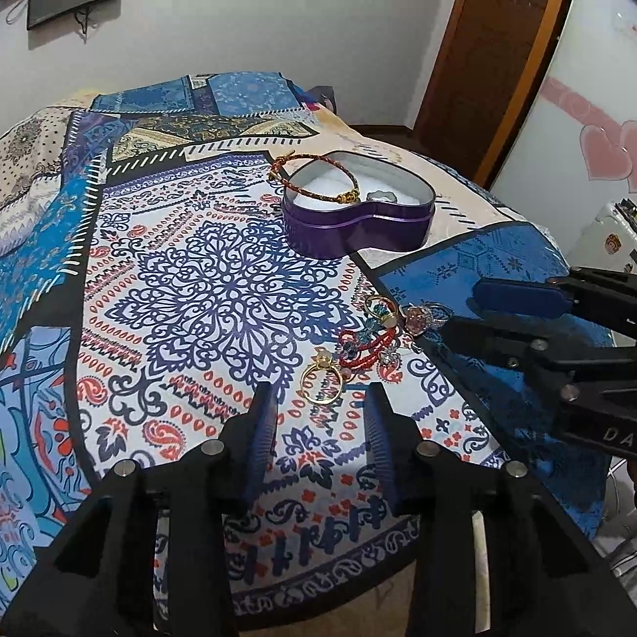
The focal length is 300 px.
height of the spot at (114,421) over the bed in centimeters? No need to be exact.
Relative to the bed, the height of the spot at (114,421) is 2 centimeters.

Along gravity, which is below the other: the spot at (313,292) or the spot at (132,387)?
Of the spot at (313,292) and the spot at (132,387), the spot at (313,292) is lower.

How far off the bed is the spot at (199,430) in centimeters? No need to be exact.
Measured up from the bed, the spot at (199,430) is at 2 centimeters.

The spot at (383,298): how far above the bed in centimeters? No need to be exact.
Measured up from the bed, the spot at (383,298) is at 0 centimeters.

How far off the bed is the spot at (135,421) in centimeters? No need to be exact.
Relative to the bed, the height of the spot at (135,421) is 2 centimeters.

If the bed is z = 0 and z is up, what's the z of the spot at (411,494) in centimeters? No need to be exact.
Measured up from the bed, the spot at (411,494) is at 6 centimeters.

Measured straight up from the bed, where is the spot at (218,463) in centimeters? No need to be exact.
Measured up from the bed, the spot at (218,463) is at 4 centimeters.

